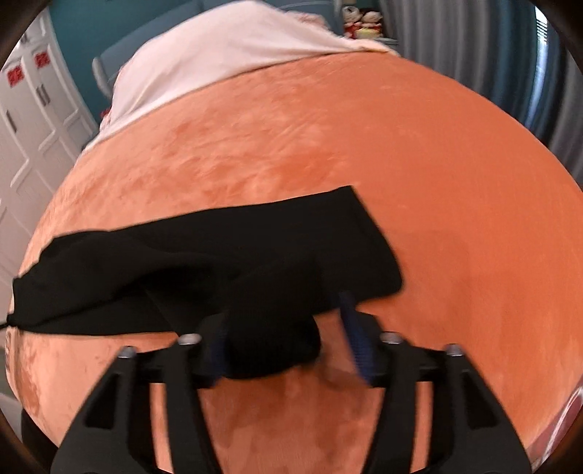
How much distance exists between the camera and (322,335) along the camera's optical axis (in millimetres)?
151

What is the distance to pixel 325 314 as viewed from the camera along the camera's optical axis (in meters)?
0.160

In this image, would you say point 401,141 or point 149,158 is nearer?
point 401,141

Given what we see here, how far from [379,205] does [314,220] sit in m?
0.069

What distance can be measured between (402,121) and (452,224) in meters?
0.215

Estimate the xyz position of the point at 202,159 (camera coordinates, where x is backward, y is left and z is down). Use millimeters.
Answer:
(-329, 145, -126)

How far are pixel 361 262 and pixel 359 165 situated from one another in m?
0.135

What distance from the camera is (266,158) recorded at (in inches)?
11.51

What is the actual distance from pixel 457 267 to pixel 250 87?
652 mm

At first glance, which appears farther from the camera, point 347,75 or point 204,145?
point 347,75

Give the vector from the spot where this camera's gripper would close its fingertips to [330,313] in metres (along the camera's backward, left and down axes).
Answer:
(-0.031, -0.028, 0.020)

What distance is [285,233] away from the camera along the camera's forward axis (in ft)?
0.657

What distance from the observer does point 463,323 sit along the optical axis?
0.129 metres

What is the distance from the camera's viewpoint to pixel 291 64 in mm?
659

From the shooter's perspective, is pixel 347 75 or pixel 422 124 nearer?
pixel 422 124

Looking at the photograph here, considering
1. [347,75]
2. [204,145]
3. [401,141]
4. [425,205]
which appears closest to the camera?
[425,205]

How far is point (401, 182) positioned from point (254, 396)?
249 mm

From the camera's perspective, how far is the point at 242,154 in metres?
0.310

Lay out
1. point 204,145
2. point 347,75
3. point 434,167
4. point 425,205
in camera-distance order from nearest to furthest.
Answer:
point 425,205 < point 434,167 < point 204,145 < point 347,75

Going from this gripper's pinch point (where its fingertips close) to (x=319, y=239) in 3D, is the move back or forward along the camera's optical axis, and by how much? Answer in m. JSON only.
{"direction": "forward", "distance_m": 0.060}

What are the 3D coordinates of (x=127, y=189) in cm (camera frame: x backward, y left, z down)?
(-34.3, 31.9, -9.3)

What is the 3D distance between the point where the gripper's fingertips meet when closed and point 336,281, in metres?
0.049

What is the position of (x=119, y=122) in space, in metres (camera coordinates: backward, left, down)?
(-0.739, 0.841, -0.562)

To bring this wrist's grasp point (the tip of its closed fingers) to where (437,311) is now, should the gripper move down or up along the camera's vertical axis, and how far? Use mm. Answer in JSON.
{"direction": "down", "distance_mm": 21}

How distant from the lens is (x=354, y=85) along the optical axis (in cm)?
42.4

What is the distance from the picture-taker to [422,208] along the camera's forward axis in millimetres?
198

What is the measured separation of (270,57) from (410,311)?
951 mm
